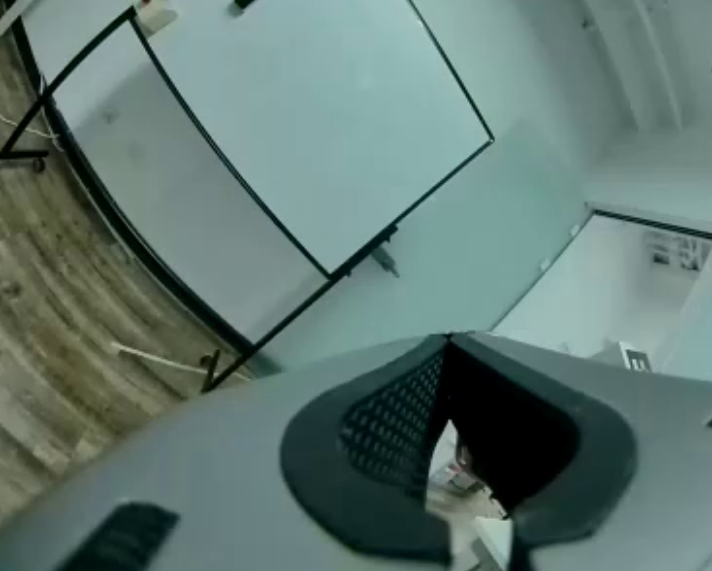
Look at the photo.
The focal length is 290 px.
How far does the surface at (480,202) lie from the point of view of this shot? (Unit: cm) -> 157 cm
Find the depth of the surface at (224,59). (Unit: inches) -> 33 in
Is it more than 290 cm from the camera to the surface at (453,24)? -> no
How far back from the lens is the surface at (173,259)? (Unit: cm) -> 164 cm
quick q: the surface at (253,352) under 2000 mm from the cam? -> yes
